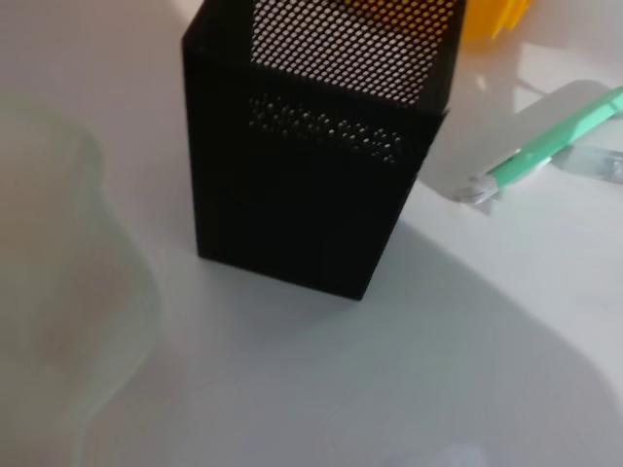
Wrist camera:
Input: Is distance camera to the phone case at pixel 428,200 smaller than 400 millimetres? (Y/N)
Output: Can't see any phone case.
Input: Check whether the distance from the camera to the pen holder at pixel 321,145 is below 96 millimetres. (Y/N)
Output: N.
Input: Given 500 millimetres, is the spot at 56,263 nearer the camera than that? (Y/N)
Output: Y.
